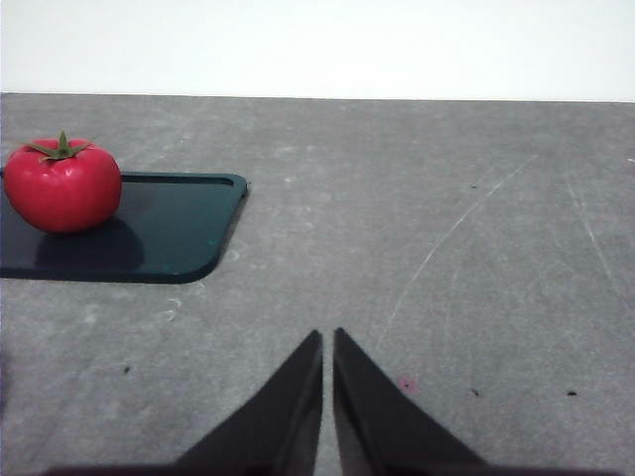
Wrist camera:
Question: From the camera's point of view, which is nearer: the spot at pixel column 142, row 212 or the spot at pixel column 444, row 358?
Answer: The spot at pixel column 444, row 358.

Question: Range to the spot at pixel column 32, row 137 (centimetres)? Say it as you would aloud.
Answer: Fifty-four centimetres.

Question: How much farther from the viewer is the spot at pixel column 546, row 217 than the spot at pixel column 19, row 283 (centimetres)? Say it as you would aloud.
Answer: Eight centimetres.

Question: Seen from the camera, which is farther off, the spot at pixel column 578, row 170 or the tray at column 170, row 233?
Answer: The spot at pixel column 578, row 170.

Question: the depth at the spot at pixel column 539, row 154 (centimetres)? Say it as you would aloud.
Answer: Fifty-two centimetres.

